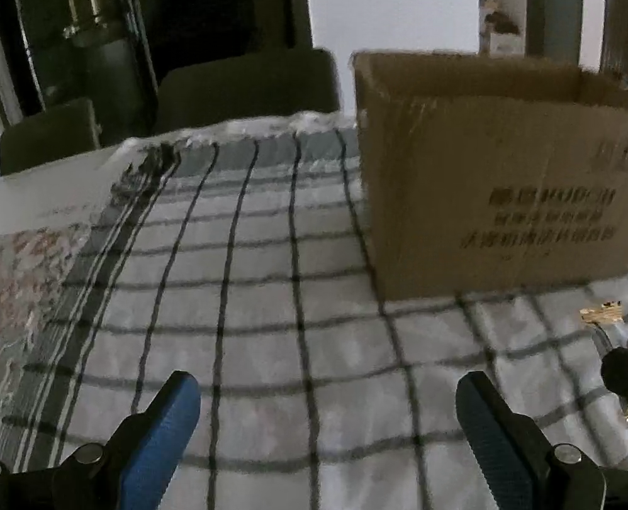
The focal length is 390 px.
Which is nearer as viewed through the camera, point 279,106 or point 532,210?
point 532,210

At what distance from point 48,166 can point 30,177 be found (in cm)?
4.9

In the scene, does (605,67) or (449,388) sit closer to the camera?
(449,388)

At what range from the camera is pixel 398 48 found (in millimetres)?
1200

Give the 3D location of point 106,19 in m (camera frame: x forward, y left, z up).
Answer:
(1.236, 0.880, 1.001)

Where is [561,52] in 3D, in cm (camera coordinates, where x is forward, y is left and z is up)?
(218.8, -184.0, 156.3)

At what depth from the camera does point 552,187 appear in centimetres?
20.7

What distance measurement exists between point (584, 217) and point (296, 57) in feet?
1.952

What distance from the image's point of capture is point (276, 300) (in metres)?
0.292

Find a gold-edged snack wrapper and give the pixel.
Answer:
[601,314]

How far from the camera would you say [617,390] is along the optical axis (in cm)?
11.1

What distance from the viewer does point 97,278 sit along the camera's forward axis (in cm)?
34.4

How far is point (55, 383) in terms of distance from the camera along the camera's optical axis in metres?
0.244

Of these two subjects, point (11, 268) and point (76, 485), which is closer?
point (76, 485)

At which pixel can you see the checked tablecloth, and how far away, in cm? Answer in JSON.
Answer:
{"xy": [270, 286], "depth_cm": 30.6}

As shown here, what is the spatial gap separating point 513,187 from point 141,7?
5.364 ft

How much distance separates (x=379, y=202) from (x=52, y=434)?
0.278 meters

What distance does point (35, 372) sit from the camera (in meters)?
0.254

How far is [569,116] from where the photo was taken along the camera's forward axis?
6.90 inches
